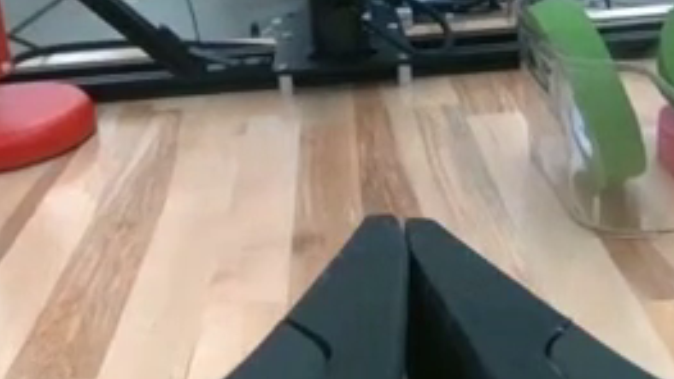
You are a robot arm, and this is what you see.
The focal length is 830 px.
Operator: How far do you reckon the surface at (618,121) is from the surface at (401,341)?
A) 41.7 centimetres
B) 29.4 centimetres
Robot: A) 41.7 centimetres
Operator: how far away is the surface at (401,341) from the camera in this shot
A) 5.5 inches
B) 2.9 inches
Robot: B) 2.9 inches
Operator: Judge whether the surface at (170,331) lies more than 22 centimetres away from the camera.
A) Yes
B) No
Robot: A) Yes
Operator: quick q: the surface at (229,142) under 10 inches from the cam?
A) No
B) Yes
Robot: A) No
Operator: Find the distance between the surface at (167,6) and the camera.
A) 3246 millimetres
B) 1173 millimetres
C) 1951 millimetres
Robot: B) 1173 millimetres
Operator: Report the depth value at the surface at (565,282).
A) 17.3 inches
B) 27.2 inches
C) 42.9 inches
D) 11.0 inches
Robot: A) 17.3 inches
